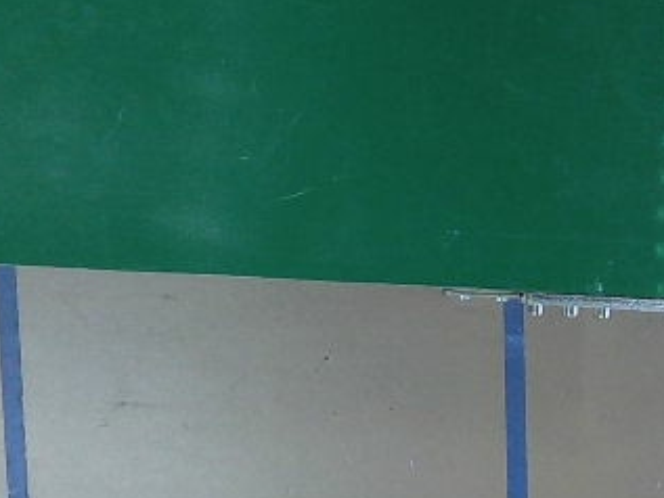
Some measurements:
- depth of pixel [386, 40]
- 405 mm
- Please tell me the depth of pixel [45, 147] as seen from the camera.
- 417 mm
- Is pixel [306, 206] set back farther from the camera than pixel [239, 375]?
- Nope
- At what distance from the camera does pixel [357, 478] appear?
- 488 mm
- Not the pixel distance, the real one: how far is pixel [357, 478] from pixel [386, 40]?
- 219 mm
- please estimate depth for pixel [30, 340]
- 498 mm
